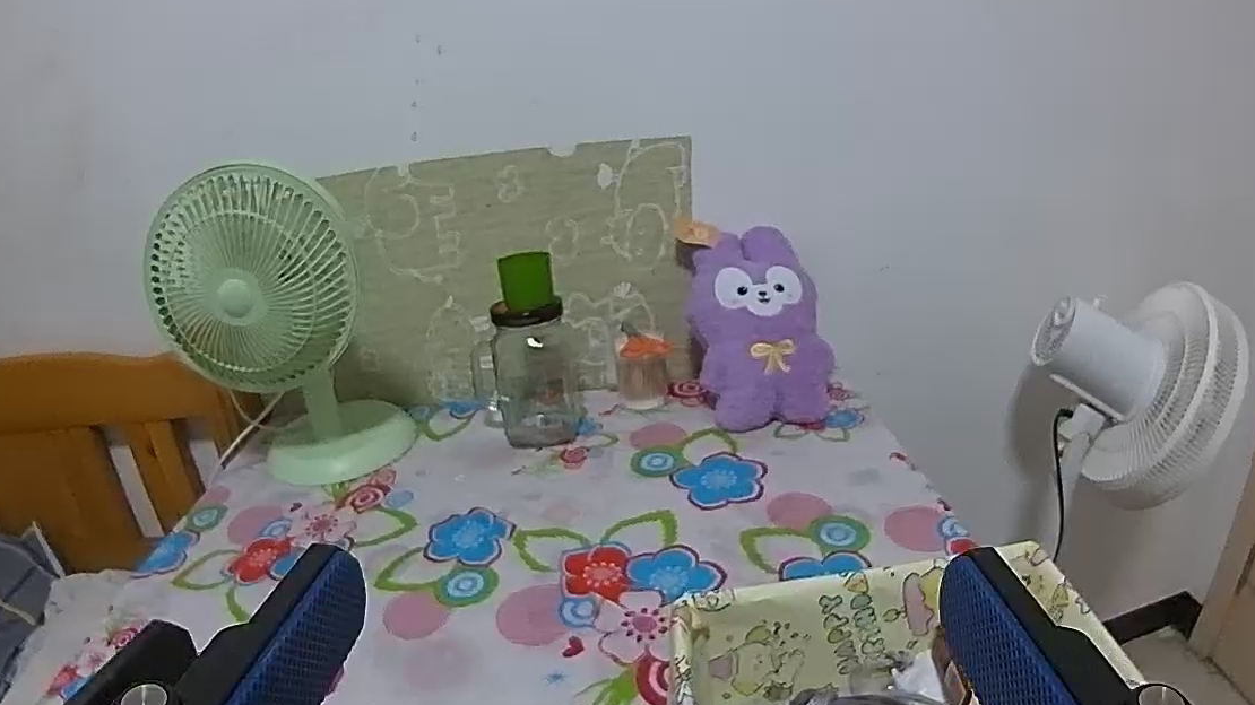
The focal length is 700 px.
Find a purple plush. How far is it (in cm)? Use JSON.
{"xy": [753, 301], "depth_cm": 69.4}
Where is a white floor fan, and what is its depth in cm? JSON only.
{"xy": [1161, 377], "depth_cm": 64.6}
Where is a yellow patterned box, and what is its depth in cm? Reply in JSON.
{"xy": [746, 647], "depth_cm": 31.7}
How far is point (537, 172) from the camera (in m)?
0.73
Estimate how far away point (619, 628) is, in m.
0.43
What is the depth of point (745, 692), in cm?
32.5
